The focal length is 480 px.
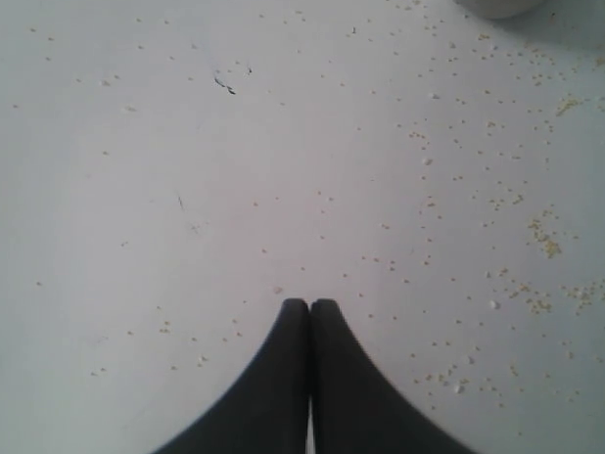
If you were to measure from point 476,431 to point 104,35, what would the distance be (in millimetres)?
295

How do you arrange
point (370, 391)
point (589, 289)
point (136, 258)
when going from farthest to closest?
point (589, 289)
point (136, 258)
point (370, 391)

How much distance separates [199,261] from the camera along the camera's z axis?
0.26 m

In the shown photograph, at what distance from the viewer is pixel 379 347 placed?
0.861 ft

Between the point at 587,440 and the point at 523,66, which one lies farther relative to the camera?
the point at 523,66

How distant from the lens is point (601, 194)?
0.28 m

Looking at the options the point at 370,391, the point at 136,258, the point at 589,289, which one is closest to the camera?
the point at 370,391

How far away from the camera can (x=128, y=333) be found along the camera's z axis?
0.25m

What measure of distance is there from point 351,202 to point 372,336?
7.4 centimetres

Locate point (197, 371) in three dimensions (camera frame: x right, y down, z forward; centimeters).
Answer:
(-5.4, 7.4, 25.3)

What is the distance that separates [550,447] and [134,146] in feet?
0.91

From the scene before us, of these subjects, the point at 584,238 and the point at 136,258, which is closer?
the point at 136,258

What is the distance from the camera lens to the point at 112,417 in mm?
247

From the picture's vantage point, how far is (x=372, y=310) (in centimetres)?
26.4

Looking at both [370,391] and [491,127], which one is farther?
[491,127]

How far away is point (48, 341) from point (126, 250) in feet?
0.19

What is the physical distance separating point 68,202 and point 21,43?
0.304ft

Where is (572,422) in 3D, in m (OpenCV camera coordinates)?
(0.146, 0.105, 0.267)

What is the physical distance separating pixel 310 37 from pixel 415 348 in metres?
0.19

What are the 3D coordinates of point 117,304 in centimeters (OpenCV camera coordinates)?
(-9.5, 4.0, 25.3)

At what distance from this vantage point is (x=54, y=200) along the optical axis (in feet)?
0.84

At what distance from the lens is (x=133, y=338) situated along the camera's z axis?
252 millimetres

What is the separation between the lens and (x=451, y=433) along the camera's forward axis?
10.28 inches
